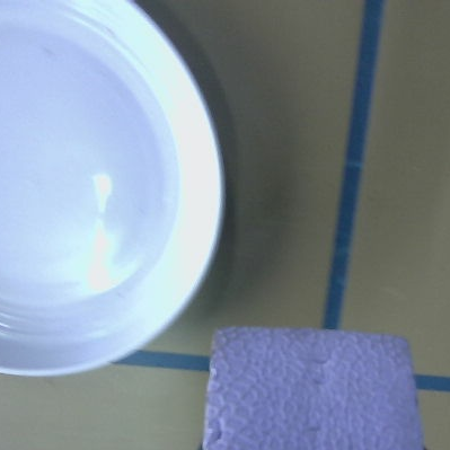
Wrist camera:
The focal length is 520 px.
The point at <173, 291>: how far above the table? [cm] Its height is 1.8 centimeters.
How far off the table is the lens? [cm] The camera is at 27.5 centimeters.
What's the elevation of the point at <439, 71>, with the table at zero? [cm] Its height is 0.0 centimeters.
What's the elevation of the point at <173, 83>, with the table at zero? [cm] Its height is 1.7 centimeters.
